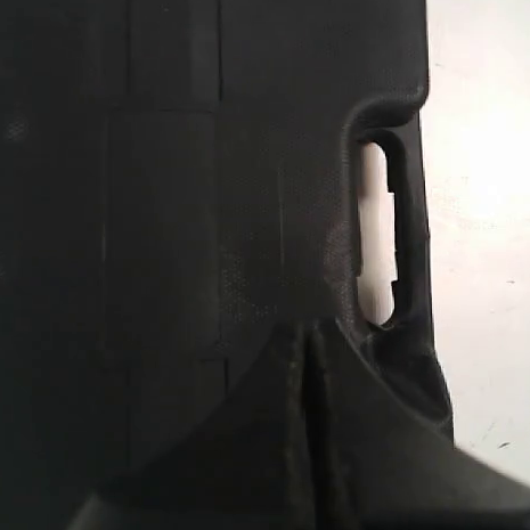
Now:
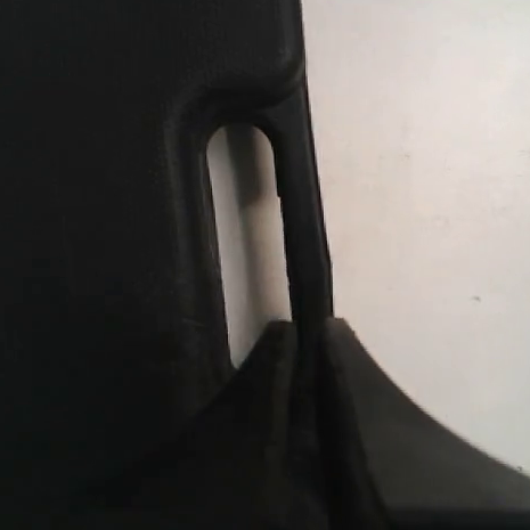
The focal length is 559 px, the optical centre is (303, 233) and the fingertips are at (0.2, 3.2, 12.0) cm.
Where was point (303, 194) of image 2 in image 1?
[415, 188]
